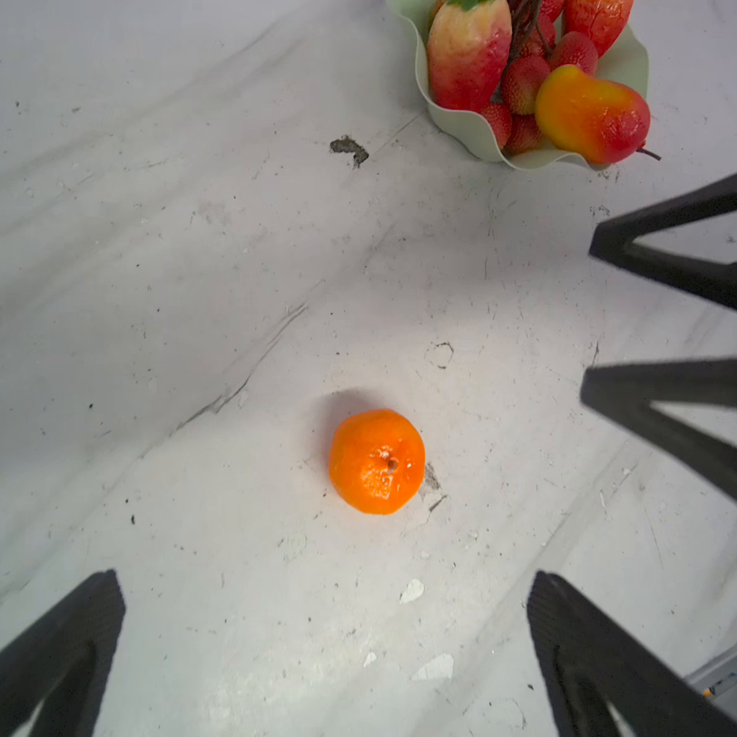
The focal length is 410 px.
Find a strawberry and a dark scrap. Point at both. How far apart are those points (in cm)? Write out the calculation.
Strawberry: pixel (468, 44), depth ≈ 27.7 cm
Dark scrap: pixel (341, 147), depth ≈ 33.1 cm
Difference across the image ≈ 9.2 cm
Depth difference = 33.1 − 27.7 = 5.4 cm
Straight-line distance = √(difference across the image² + depth difference²) = √(9.2² + 5.4²) = 10.7 cm
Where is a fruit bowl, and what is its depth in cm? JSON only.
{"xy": [624, 65], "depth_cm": 34.9}
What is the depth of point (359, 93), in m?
0.35
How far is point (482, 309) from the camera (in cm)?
33.2
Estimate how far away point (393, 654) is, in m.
0.26
